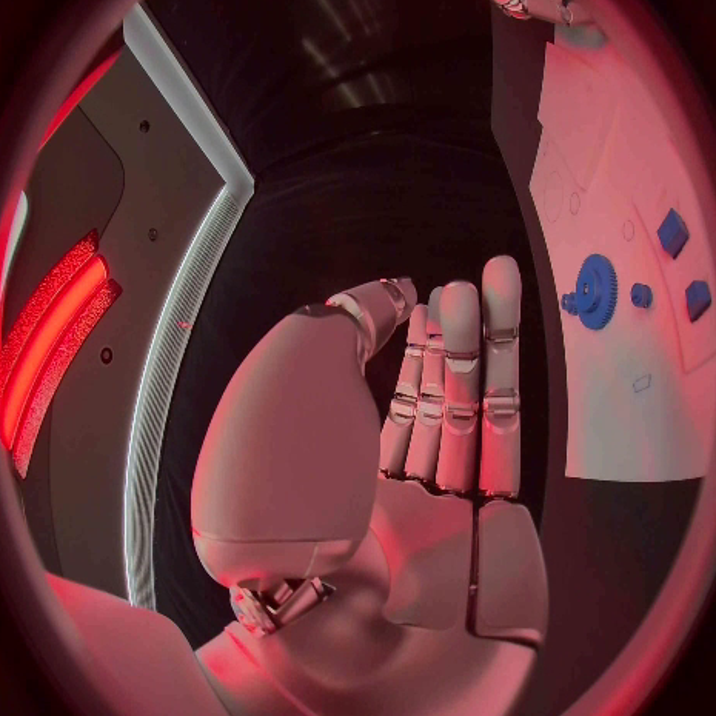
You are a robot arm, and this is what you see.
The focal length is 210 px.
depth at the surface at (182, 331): 138 cm
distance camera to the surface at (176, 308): 133 cm
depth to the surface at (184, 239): 134 cm
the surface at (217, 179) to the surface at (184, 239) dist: 60 cm
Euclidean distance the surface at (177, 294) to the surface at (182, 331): 26 cm
